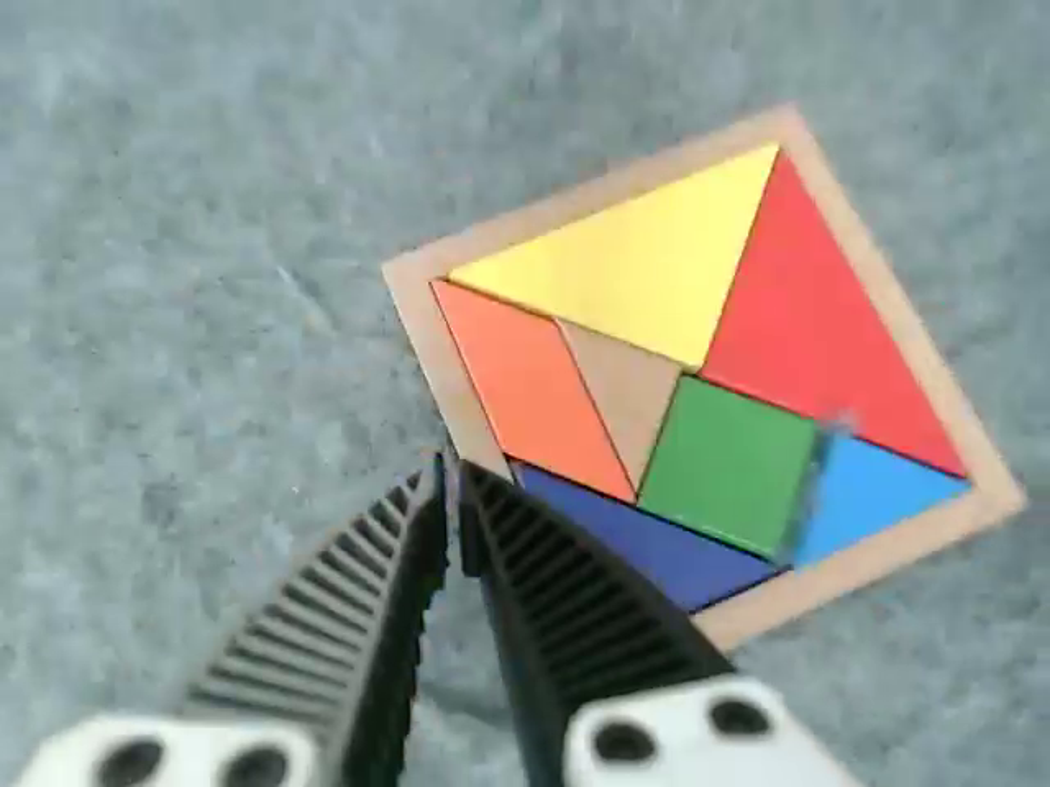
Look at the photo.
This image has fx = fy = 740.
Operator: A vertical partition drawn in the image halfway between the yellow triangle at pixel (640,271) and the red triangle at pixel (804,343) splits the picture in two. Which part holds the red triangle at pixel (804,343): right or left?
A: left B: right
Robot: B: right
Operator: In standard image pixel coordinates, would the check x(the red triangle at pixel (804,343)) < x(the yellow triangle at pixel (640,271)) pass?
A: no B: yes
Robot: A: no
